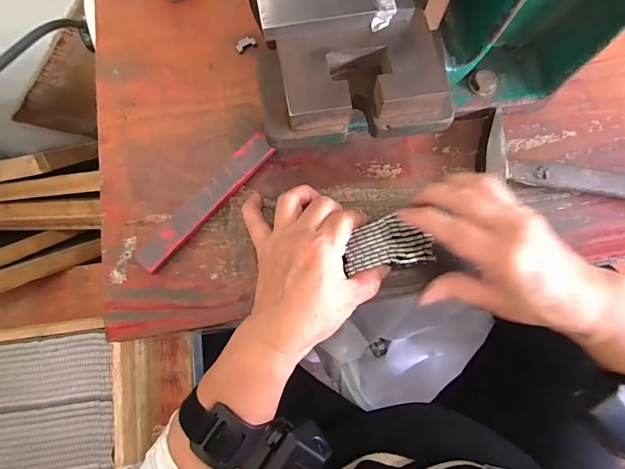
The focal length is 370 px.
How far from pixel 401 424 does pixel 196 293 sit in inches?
13.76

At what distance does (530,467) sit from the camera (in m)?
0.410

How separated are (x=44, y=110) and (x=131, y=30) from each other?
21.76 inches

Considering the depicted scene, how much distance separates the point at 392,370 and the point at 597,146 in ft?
2.035

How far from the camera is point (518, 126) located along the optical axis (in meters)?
0.345

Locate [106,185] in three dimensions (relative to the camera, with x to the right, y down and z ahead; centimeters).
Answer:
(-18.4, -4.4, 32.8)

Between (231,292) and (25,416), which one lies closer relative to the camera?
(231,292)

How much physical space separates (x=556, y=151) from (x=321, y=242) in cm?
24.9

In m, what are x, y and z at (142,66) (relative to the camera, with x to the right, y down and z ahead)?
(-0.165, -0.162, 0.355)

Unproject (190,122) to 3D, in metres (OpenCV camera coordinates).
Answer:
(-0.113, -0.104, 0.341)

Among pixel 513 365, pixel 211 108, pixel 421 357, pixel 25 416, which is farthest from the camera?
pixel 421 357

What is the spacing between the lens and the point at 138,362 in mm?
460

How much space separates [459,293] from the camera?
26.5 cm

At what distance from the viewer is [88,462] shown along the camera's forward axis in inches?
15.81

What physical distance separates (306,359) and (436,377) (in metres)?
0.305

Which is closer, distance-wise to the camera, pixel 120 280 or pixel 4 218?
pixel 120 280

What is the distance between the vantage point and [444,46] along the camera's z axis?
0.883 ft

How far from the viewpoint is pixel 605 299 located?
239 mm

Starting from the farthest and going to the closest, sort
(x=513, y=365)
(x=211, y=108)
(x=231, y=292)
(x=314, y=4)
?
(x=513, y=365) > (x=211, y=108) > (x=231, y=292) > (x=314, y=4)

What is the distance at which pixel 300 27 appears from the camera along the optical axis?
0.776 ft

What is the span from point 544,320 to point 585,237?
0.414 feet

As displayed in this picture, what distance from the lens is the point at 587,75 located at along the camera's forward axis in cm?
35.3
